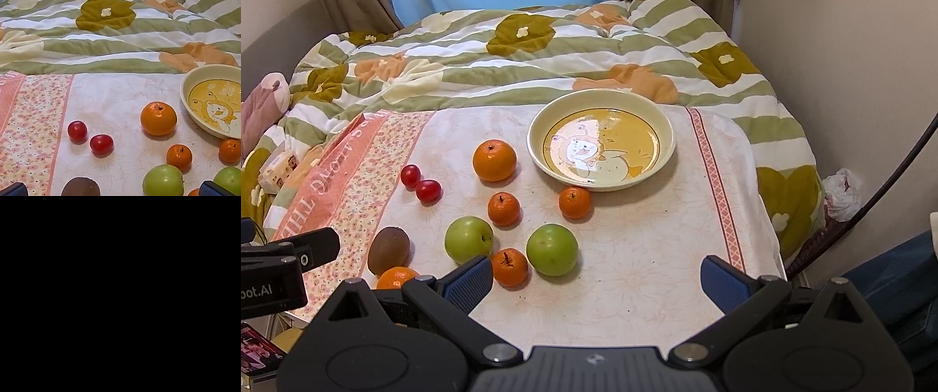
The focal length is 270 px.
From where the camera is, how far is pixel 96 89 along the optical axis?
1.688 feet

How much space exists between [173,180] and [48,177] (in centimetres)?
18.0

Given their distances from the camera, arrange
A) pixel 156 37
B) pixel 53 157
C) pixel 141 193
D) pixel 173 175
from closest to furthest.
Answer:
pixel 173 175 < pixel 141 193 < pixel 53 157 < pixel 156 37

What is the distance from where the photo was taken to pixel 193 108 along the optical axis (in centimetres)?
46.4

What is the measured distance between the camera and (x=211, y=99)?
1.586ft

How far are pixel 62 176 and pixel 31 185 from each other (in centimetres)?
4.8

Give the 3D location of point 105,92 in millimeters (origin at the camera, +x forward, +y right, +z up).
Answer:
(509, -29, 11)

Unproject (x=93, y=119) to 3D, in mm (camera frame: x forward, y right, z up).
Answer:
(455, -47, -37)

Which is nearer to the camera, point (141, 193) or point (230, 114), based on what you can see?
point (141, 193)

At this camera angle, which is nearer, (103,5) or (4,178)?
(4,178)

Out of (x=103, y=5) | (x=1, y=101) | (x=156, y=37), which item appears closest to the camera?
(x=1, y=101)

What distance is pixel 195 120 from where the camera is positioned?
41.2 cm

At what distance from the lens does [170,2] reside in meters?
1.254

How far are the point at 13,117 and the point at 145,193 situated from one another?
28.5 centimetres

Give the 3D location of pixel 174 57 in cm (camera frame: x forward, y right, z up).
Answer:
(91.1, 18.8, 14.4)

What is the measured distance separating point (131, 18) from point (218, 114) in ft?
2.255

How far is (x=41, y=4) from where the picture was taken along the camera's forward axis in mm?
1227

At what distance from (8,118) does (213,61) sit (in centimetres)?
69.0

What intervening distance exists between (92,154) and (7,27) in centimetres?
89.2

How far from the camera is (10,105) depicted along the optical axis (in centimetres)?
48.7

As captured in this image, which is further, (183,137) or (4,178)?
(183,137)

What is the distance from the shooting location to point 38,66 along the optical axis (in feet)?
2.993

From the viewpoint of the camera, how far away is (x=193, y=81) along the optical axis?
1.649 feet
